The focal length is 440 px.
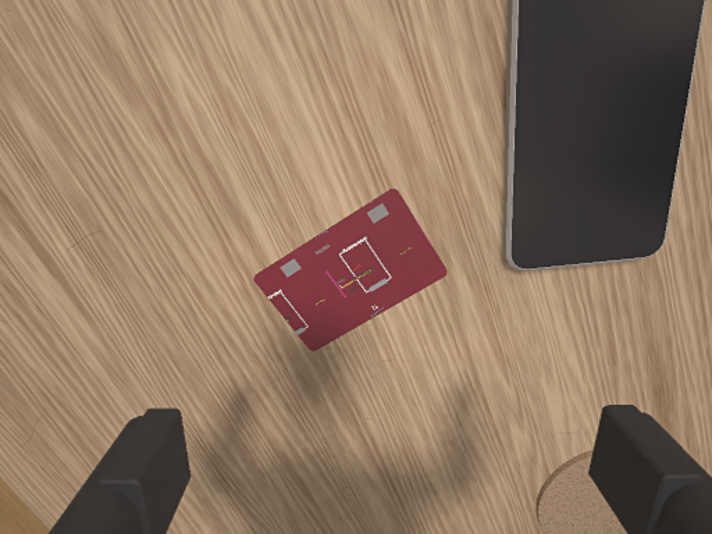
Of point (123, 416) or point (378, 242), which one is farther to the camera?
point (123, 416)

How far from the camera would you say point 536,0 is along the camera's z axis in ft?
0.579

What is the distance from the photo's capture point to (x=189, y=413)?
260mm

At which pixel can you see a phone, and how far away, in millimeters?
(594, 127), 195 millimeters

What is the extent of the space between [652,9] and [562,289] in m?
0.128

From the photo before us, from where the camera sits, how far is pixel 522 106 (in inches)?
7.53

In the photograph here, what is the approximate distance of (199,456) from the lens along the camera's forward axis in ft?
0.893

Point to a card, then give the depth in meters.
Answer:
(352,271), 0.227 meters

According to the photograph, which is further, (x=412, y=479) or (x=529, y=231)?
(x=412, y=479)

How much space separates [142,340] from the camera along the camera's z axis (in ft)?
0.790

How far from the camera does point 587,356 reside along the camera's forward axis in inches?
9.82

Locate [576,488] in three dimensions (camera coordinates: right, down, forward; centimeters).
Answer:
(14.0, 14.0, 28.2)

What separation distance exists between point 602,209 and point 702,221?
58 mm

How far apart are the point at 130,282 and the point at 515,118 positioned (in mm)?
202

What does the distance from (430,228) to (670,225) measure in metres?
0.120

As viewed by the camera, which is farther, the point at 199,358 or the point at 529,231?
the point at 199,358

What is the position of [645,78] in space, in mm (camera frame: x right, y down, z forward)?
(122, -80, 188)

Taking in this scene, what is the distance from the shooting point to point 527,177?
0.203 metres

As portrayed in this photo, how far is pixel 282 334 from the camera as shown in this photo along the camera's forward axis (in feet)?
0.790
